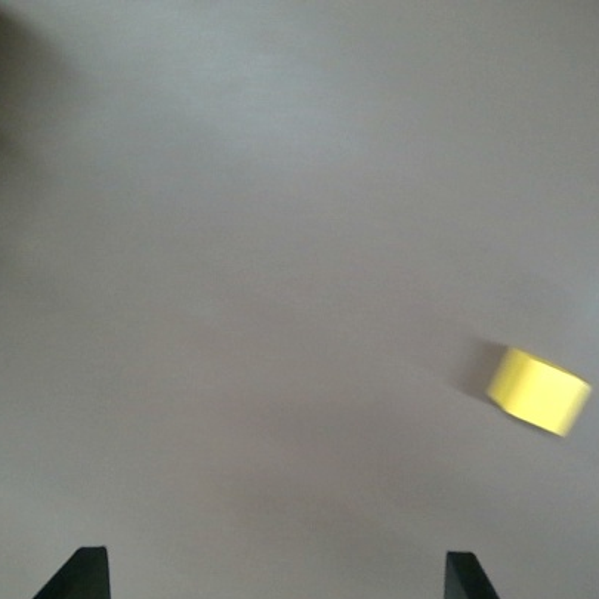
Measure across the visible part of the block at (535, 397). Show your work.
Physical size ≈ 5.1 cm
Edges: (524, 421), (552, 364)
Apparent size = √((552 − 524)² + (421 − 364)²) = 64 px
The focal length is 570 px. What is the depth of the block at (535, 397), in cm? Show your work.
Depth = focal length × physical size ÷ apparent size = 570 × 5.1 ÷ 64 = 45.4 cm
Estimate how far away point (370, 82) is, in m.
0.462
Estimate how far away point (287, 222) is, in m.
0.487
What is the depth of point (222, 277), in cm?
49.8
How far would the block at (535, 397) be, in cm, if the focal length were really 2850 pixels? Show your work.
Depth = focal length × physical size ÷ apparent size = 2850 × 5.1 ÷ 64 = 227.1 cm
